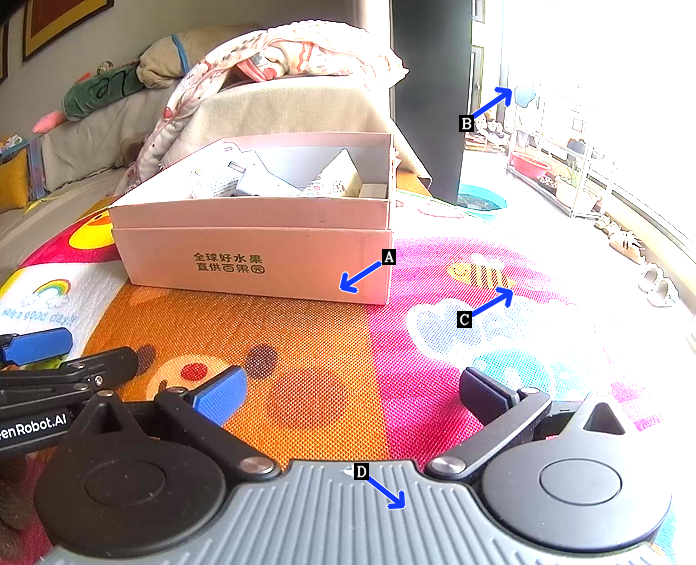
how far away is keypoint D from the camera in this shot 0.04 m
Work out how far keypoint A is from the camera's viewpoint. 0.19 m
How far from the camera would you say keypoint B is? 2.66 m
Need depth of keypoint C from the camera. 0.21 m
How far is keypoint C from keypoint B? 3.61 m
